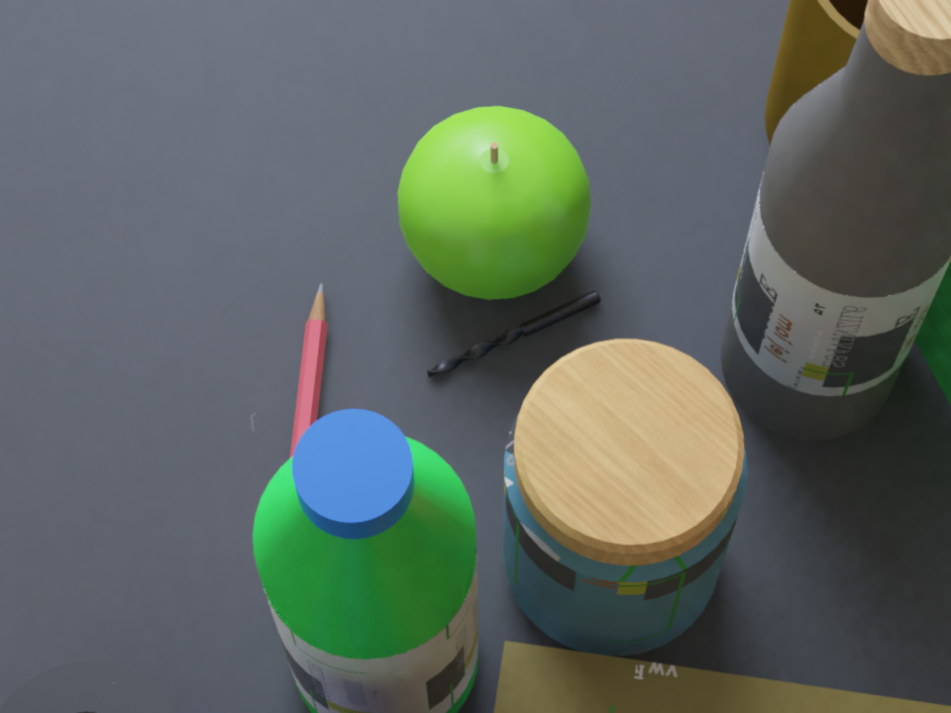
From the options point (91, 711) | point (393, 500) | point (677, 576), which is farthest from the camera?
point (91, 711)

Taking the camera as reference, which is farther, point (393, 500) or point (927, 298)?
point (927, 298)

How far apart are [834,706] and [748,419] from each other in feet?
0.365

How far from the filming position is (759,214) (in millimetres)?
625

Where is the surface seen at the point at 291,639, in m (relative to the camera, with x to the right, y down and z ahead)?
(-0.051, 0.079, 0.596)

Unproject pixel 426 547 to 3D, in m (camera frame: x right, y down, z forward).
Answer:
(-0.013, 0.050, 0.555)

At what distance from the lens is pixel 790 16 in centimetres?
70.3

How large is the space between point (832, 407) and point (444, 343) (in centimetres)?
13.5

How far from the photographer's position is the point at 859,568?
0.701 m

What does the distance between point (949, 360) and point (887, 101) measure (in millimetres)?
185

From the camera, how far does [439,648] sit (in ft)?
1.961

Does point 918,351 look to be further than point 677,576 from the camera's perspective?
Yes

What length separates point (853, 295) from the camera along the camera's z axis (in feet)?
2.009

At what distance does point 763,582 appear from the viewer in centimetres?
69.9

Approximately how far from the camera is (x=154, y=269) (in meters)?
0.745

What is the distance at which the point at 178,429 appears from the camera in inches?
28.42

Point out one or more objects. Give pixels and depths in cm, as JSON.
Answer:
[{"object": "bottle", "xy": [370, 569], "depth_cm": 54.8}]

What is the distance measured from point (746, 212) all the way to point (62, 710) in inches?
11.42
